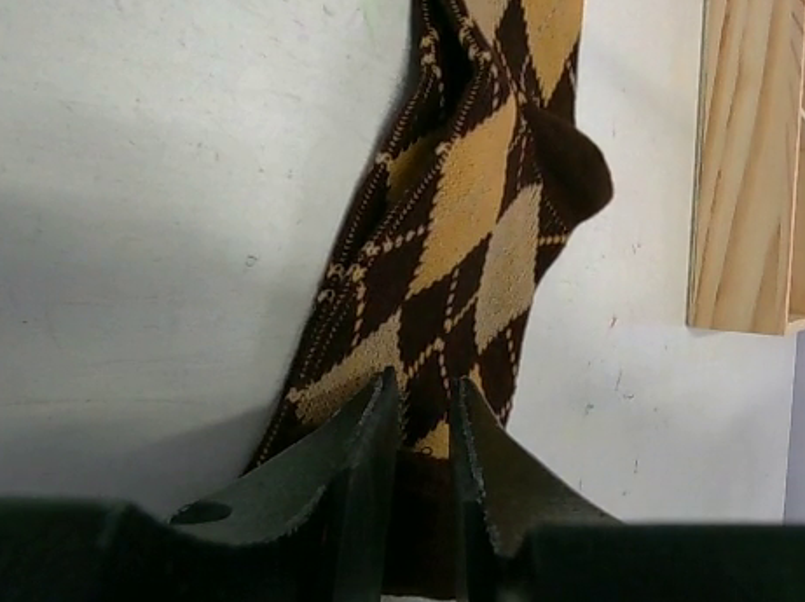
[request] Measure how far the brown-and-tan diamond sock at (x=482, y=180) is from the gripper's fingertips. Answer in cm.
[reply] 5.5 centimetres
